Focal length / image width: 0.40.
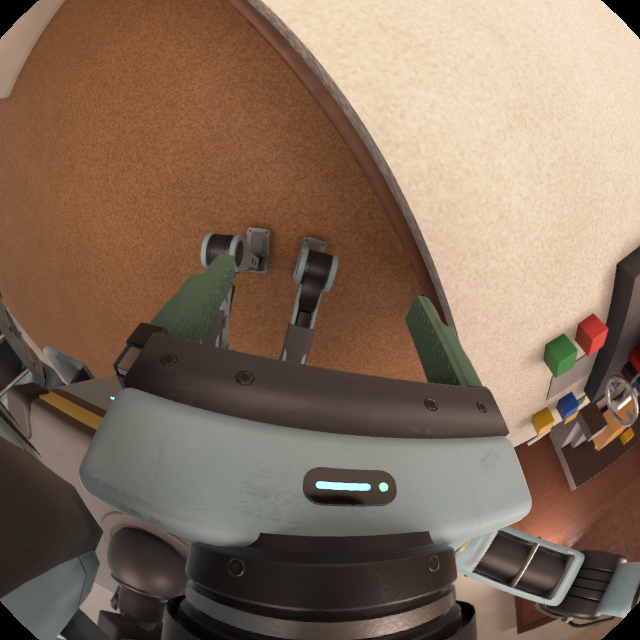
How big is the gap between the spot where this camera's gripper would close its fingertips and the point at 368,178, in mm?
177

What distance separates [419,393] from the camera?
0.067 m

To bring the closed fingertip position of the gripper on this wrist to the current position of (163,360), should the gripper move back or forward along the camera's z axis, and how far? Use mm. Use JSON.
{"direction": "back", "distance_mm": 96}

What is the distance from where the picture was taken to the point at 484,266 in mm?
235

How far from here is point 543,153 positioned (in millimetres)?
150

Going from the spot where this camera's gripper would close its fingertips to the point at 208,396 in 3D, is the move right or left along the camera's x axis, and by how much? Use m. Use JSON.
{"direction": "left", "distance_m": 0.029}

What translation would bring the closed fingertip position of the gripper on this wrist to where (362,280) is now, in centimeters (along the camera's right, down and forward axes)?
(18.1, -15.3, 94.5)

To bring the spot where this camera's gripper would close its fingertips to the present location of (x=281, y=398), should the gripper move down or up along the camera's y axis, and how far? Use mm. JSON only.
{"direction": "down", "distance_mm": 37}

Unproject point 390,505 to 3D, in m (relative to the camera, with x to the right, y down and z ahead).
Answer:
(0.014, 0.036, 0.040)

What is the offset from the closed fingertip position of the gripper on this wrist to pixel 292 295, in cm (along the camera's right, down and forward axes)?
(-12.8, -9.2, 100.0)

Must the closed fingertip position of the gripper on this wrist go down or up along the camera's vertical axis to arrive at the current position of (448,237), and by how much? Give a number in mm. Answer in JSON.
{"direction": "up", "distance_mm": 61}

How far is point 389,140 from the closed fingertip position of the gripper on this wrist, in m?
0.142

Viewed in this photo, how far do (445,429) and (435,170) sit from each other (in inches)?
8.44

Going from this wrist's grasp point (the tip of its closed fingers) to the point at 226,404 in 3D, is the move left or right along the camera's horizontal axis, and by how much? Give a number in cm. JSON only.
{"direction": "left", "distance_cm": 2.4}

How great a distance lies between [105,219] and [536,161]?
151.9cm

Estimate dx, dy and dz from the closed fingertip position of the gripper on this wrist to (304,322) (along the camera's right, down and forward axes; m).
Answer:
(-0.041, 0.025, 0.471)

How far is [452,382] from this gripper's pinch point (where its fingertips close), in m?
0.088

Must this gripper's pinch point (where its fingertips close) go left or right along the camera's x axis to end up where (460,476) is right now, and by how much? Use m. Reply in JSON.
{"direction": "right", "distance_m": 0.030}

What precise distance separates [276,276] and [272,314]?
20.7 cm

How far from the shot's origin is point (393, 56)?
12.3 cm
